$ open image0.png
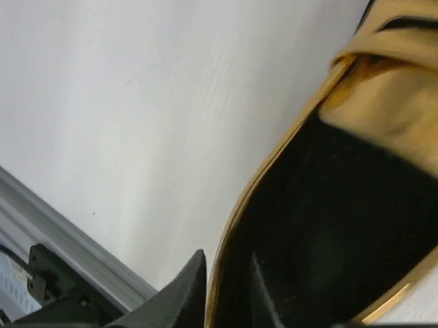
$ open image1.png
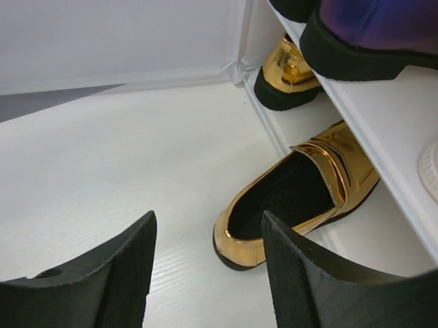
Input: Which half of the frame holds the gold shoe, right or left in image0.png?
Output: Right
